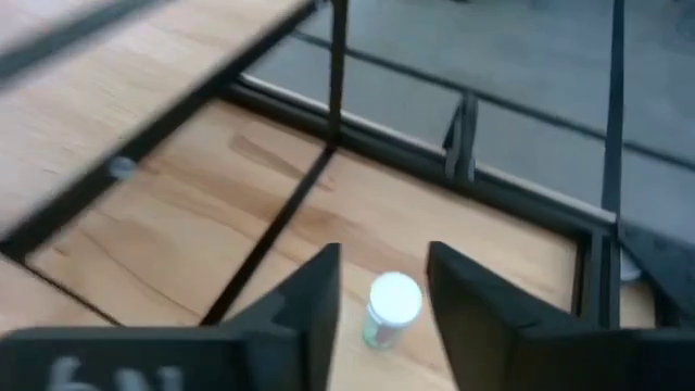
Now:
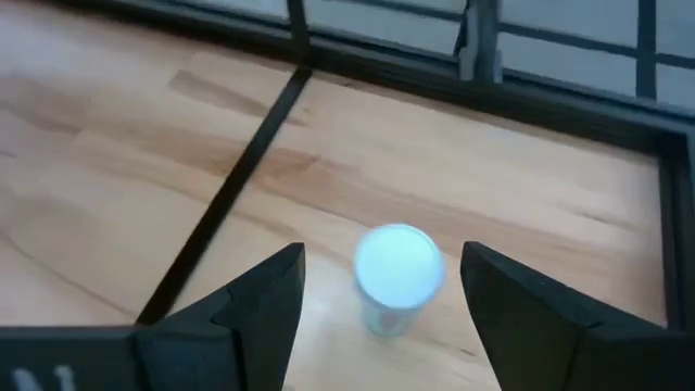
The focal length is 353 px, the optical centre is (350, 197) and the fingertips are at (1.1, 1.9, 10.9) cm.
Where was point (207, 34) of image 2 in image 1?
[260, 108]
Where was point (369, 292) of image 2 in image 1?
[373, 311]
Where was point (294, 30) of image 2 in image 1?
[330, 120]
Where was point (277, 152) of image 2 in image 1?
[308, 208]
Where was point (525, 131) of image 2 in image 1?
[487, 215]
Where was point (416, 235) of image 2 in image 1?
[407, 279]
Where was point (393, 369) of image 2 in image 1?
[383, 373]
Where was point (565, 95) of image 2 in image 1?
[516, 193]
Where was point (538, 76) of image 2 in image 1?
[499, 179]
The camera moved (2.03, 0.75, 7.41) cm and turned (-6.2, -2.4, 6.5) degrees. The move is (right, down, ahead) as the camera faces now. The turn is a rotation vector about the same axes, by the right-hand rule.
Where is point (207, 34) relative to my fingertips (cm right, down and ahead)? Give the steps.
In image 1: (260, 108)
Lens distortion: small
With the camera's turn undone = (260, 108) rotated by (6.2, 2.4, -6.5) degrees = (261, 78)
Disparity in x = 261 - 207 = 54 px
Pixels from centre = 261 - 350 = -89 px
Depth = (focal length * move right - pixels from centre * move ahead) / disparity = (353 * 2.03 - (-89) * 7.41) / 54 = (716.59 - (-659.49)) / 54 = 1376.08 / 54 = 25.5 cm
Right of the camera ≈ -10.5 cm
Down from the camera ≈ -12.0 cm
From the fingertips = (right, down, depth) - fingertips = (-10.5, -12.0, 25.5) - (1.1, 1.9, 10.9) = (-11.6, -13.9, 14.6) cm
Between the fingers? no
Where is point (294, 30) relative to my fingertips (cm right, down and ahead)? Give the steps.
In image 1: (330, 120)
Lens distortion: small
With the camera's turn undone = (330, 120) rotated by (6.2, 2.4, -6.5) degrees = (333, 81)
Disparity in y = 81 - 30 = 51 px
Pixels from centre = 81 - 197 = -116 px
Depth = (focal length * move down - pixels from centre * move ahead) / disparity = (353 * 0.75 - (-116) * 7.41) / 51 = (264.75 - (-859.56)) / 51 = 1124.31 / 51 = 22.0 cm
Right of the camera = (x - centre x) * depth / focal length = (294 - 350) * 22.0 / 353 = -3.5 cm
Down from the camera = (y - centre y) * depth / focal length = (30 - 197) * 22.0 / 353 = -10.4 cm
From the fingertips = (right, down, depth) - fingertips = (-3.5, -10.4, 22.0) - (1.1, 1.9, 10.9) = (-4.6, -12.3, 11.1) cm
Between the fingers? no
